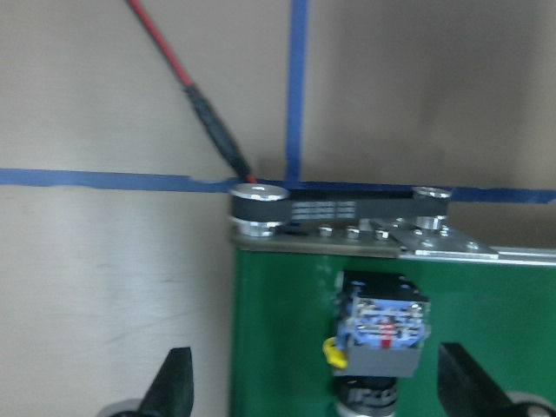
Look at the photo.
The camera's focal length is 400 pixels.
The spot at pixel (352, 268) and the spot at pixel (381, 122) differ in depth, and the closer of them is the spot at pixel (352, 268).
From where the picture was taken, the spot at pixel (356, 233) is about 238 millimeters away.
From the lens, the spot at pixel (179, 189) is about 285 millimeters away.
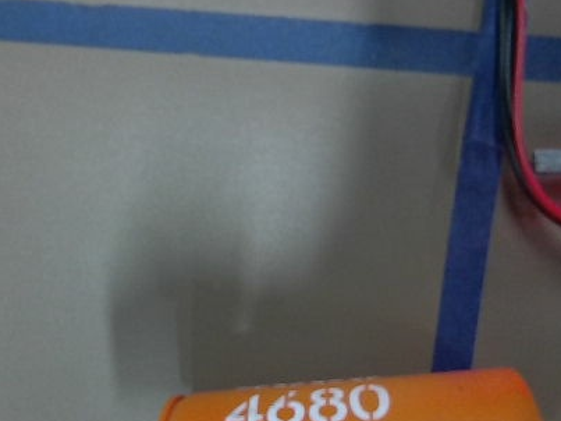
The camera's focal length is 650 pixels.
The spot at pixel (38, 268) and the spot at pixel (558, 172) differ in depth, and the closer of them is the spot at pixel (558, 172).
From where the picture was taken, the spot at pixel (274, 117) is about 155 millimeters away.
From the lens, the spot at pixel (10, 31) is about 156 millimeters away.
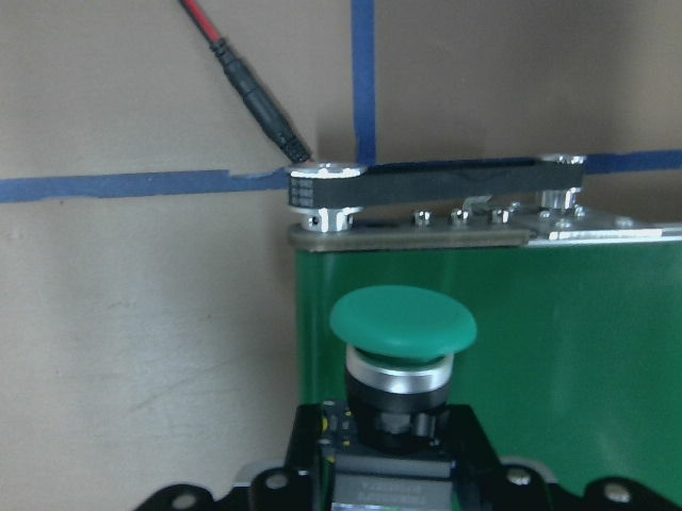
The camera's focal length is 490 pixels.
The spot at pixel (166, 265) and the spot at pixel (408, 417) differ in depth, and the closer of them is the spot at pixel (408, 417).
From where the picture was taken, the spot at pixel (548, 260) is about 176 millimeters away.
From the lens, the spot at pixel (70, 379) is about 238 millimeters away.
